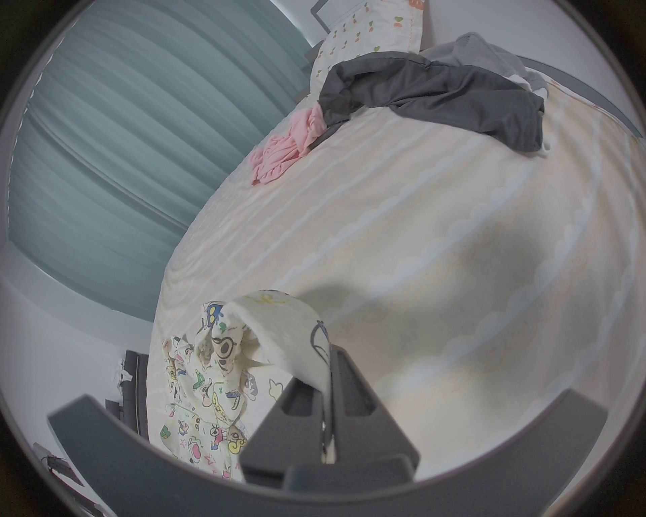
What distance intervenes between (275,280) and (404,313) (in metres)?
0.175

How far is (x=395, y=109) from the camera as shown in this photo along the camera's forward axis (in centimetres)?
25.4

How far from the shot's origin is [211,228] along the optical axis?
0.595m

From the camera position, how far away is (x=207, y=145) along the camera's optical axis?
963mm

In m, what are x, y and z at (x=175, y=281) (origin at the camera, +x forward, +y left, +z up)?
(0.686, 0.713, -0.109)

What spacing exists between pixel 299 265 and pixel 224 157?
132.7cm

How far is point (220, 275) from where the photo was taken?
1.209 feet

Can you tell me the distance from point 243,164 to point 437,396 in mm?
1086

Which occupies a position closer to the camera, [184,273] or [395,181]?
[395,181]

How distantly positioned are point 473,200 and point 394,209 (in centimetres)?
8.3

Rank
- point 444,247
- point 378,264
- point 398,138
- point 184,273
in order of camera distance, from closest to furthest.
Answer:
point 444,247, point 378,264, point 398,138, point 184,273

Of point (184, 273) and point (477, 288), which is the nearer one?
point (477, 288)

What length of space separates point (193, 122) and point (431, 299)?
4.999 feet

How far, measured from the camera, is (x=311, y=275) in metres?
0.208

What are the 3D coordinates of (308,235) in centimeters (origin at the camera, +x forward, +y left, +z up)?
(24.2, 1.9, 3.3)

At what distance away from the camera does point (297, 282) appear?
0.707ft

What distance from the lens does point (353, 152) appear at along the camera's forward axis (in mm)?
273

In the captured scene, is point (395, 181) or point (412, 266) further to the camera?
point (395, 181)

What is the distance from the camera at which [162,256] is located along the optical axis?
128.6cm

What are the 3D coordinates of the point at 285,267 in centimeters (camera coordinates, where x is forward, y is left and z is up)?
(24.1, 5.1, -1.2)

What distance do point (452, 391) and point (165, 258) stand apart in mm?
2014

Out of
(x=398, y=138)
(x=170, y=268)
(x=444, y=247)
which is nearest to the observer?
(x=444, y=247)

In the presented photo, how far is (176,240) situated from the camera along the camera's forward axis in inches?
49.93
